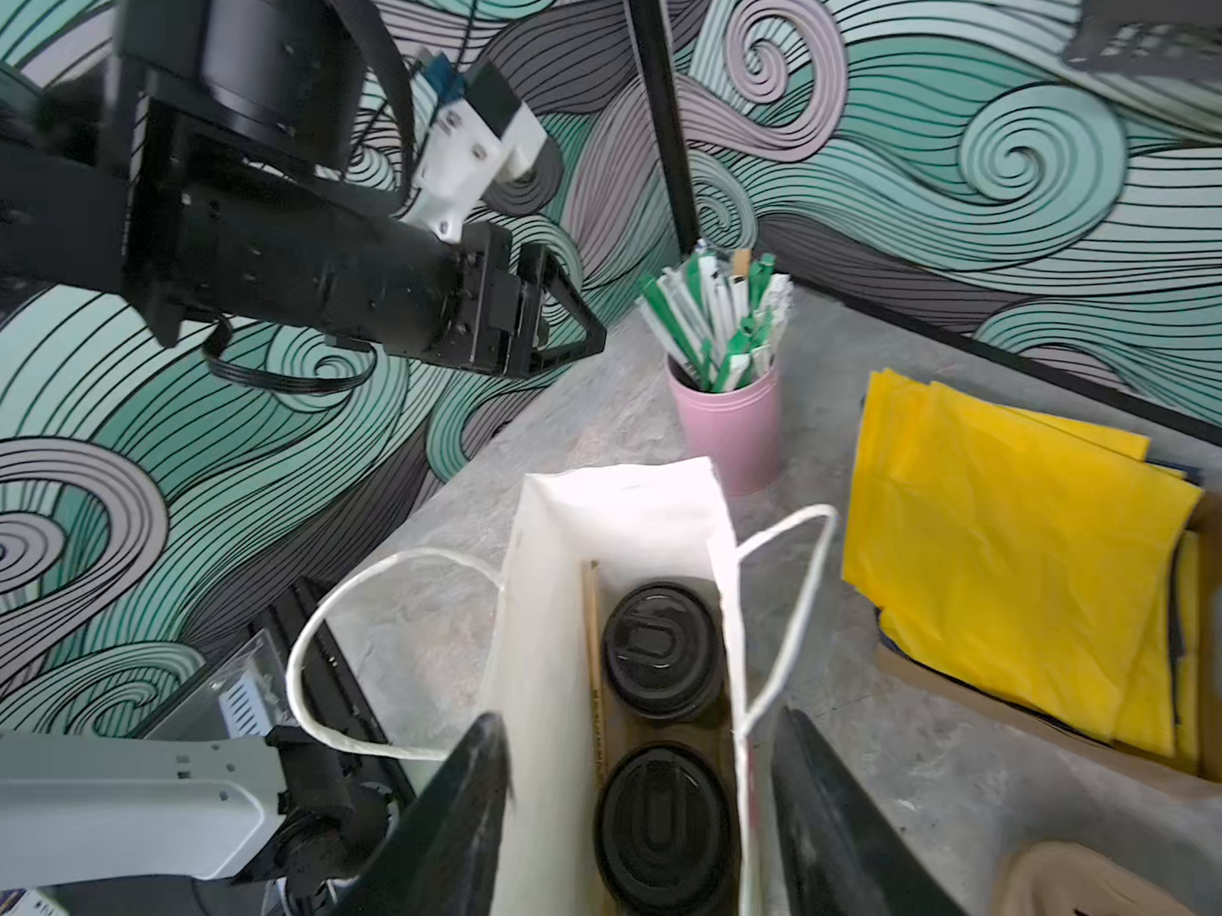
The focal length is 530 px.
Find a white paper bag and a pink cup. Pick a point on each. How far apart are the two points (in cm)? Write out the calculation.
White paper bag: pixel (644, 518), depth: about 34.2 cm
Pink cup: pixel (733, 423), depth: about 49.1 cm
Offset in the image plane: about 10.4 cm
Depth offset = 49.1 - 34.2 = 14.9 cm
Straight-line distance = sqrt(offset in the image plane^2 + depth offset^2) = sqrt(10.4^2 + 14.9^2) = 18.2 cm
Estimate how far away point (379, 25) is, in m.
0.200
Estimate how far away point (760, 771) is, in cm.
7.8
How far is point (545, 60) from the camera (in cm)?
61.2
